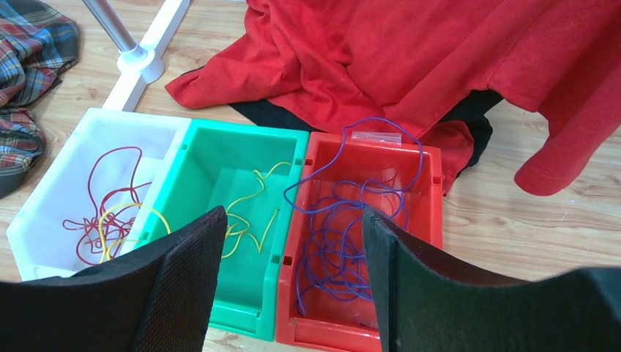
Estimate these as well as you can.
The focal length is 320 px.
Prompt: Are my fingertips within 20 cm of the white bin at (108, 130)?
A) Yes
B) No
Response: B)

